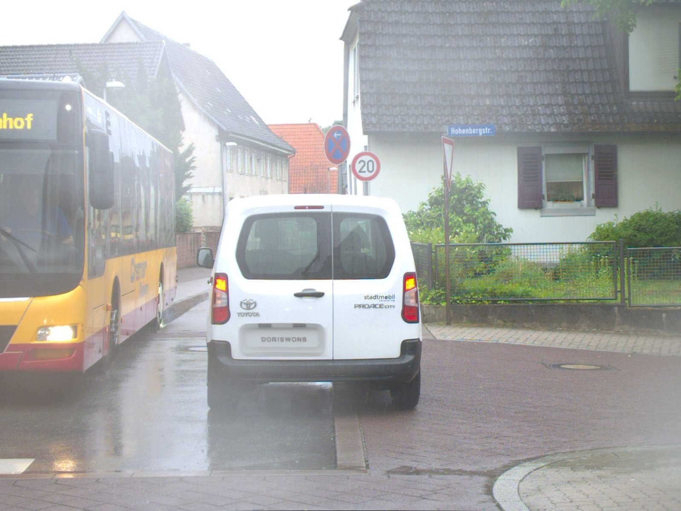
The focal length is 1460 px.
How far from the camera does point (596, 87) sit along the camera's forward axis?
99.9 feet

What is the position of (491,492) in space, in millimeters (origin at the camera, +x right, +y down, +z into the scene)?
(921, 1428, 8869)

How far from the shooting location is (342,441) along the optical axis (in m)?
11.4

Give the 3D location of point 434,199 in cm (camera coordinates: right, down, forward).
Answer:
(193, -113, 2973)

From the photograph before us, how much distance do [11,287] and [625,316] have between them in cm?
997

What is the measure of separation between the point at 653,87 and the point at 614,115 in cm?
118

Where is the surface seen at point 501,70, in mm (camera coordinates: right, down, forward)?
(3385, -3861, 30608)

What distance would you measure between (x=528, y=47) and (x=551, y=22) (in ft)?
2.69

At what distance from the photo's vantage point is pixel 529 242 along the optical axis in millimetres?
29797

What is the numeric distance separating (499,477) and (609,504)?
1.20 m

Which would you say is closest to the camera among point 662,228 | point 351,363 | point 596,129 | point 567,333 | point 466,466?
point 466,466

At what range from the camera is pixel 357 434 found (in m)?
11.5

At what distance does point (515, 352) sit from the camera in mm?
17549

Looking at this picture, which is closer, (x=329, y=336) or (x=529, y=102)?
(x=329, y=336)

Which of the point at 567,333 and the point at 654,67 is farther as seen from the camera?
the point at 654,67

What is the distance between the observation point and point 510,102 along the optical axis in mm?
30202

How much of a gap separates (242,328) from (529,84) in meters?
19.9

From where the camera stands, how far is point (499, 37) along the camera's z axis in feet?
102

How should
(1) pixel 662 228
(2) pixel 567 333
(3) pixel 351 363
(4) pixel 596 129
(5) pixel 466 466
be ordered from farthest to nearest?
(4) pixel 596 129 → (1) pixel 662 228 → (2) pixel 567 333 → (3) pixel 351 363 → (5) pixel 466 466

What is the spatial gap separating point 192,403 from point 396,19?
21.0 metres

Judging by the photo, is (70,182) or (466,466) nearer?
(466,466)

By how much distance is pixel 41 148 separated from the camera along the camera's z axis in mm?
12501

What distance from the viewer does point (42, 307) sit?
12.4 metres
